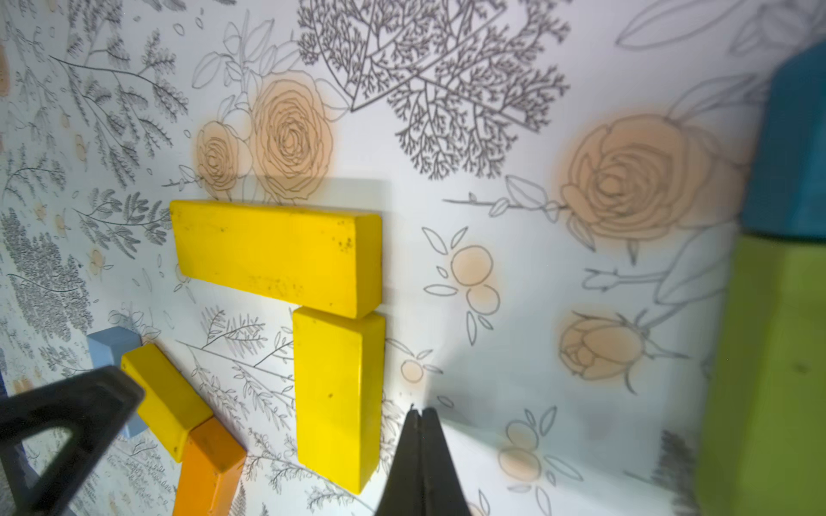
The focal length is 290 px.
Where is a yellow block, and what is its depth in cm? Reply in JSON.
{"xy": [297, 255], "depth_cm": 9.3}
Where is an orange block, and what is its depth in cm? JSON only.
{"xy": [213, 452], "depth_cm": 14.6}
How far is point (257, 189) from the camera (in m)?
0.116
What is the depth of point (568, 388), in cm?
8.1
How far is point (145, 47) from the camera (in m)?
0.127
